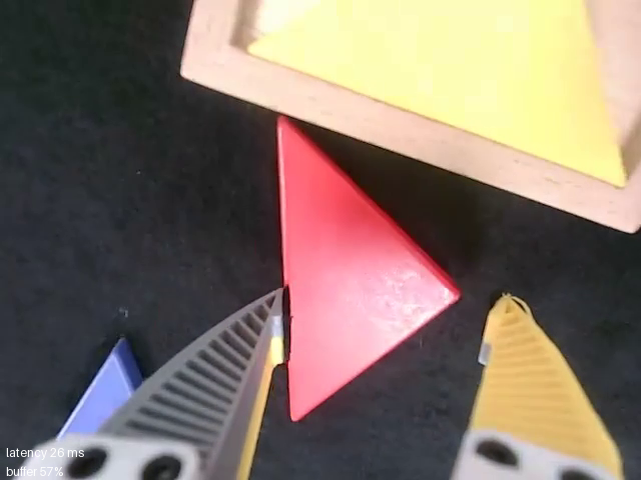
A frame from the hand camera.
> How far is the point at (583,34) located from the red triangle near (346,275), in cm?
7.7 cm.
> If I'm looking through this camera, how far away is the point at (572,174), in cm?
10.9 cm.
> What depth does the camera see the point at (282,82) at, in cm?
10.3 cm.
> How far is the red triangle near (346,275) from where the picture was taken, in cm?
12.2 cm.
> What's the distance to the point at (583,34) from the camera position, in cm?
9.9 cm.
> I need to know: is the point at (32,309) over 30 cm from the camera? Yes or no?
No.
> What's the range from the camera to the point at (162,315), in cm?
13.9 cm.
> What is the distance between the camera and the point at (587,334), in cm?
13.7 cm.
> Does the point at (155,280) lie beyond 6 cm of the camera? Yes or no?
Yes.
